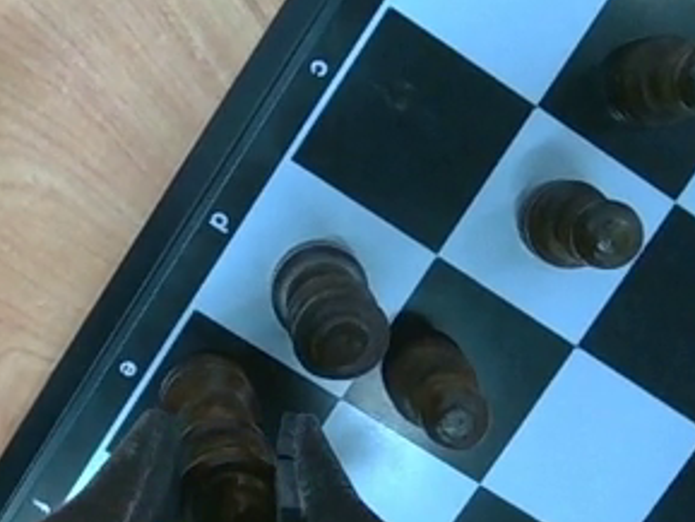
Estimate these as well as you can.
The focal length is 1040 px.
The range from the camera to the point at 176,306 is 7.3 inches.
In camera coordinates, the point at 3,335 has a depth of 7.8 inches.
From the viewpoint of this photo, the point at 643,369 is 7.7 inches away.
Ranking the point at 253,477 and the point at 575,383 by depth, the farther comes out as the point at 575,383.
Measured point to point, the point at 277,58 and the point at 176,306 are 1.9 inches apart.
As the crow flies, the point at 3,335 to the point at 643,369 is 4.8 inches.
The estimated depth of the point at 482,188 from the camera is 7.4 inches.
